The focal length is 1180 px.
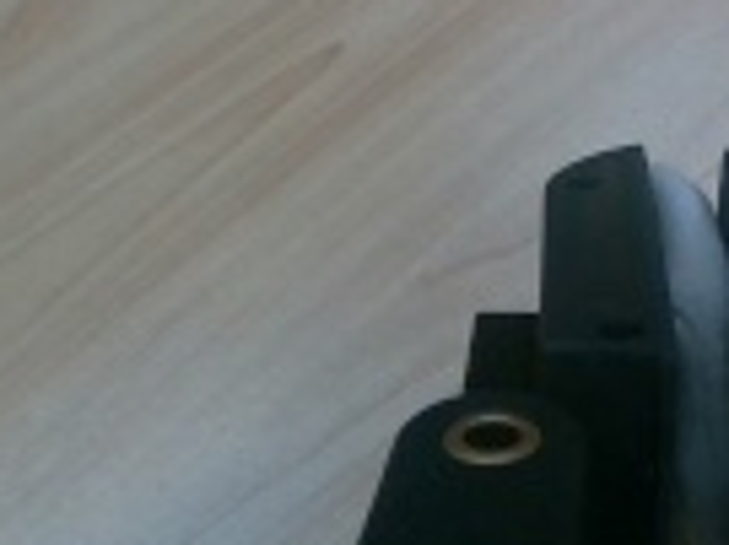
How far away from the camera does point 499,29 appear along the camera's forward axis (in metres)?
0.259

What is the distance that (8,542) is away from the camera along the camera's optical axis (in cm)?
22.4

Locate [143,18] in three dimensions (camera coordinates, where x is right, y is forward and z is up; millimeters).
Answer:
(-49, 274, 58)

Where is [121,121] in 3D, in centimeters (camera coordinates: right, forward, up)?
(-5.1, 26.2, 3.3)

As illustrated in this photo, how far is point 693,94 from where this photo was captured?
24.4 cm

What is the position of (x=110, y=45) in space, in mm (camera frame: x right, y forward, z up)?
(-56, 272, 51)

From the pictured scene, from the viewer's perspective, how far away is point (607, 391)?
0.076 meters

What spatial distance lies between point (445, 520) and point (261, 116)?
20.1 cm

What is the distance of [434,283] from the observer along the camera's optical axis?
0.234 m

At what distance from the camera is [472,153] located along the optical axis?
24.6 centimetres

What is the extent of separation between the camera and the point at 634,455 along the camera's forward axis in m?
0.076

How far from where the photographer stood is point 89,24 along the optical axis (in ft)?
0.904

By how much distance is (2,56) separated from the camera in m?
0.275

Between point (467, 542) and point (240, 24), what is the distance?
0.727ft
